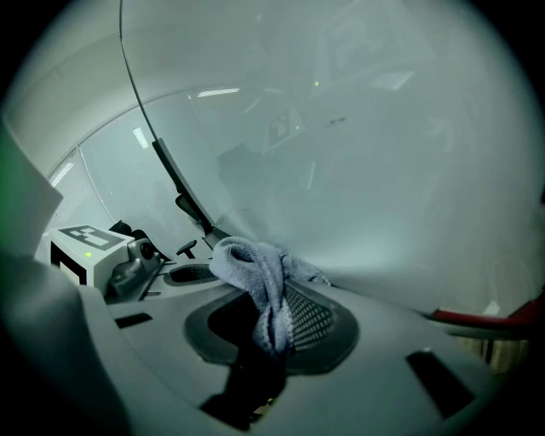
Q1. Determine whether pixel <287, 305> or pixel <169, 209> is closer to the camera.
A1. Pixel <287, 305>

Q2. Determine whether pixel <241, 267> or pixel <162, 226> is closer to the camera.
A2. Pixel <241, 267>

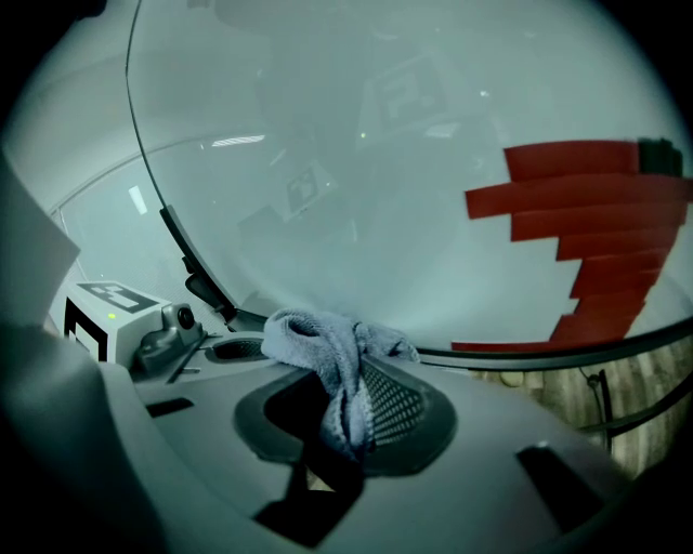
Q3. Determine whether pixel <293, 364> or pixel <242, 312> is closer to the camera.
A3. Pixel <293, 364>

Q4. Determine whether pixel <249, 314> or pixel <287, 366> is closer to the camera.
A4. Pixel <287, 366>

